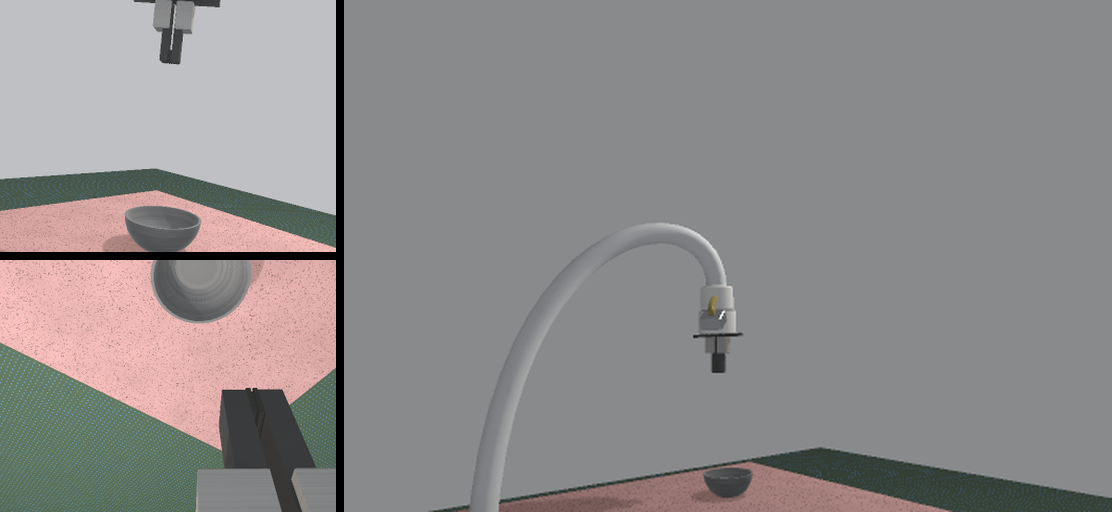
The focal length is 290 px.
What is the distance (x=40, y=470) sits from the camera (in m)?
2.189

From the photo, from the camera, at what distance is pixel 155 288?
11.26 inches

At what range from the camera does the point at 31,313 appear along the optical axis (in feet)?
1.166

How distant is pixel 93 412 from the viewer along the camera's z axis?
5.916 feet

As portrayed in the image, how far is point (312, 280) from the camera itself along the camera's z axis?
0.313m

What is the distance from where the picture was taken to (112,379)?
416 millimetres

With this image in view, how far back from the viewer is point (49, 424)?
6.175 ft

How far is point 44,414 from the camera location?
182.6 centimetres

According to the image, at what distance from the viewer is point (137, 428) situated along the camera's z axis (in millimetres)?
1879
